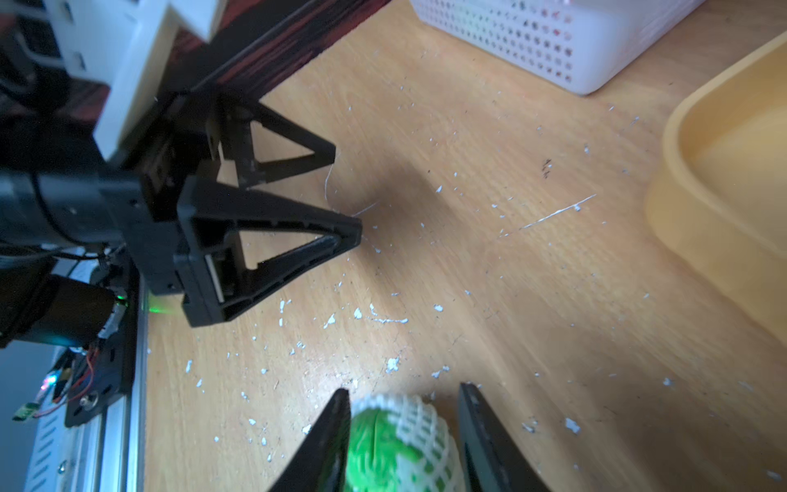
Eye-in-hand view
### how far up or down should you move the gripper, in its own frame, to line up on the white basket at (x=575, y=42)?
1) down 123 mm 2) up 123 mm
2)

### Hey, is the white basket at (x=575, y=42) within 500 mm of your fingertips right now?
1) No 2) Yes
2)

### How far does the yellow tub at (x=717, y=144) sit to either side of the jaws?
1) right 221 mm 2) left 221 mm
1)

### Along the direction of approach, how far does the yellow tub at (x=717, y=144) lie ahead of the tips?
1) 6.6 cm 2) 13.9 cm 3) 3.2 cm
2)

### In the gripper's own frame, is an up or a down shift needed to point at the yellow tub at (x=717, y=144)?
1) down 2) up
2)

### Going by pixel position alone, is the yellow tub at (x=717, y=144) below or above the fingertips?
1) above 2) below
1)

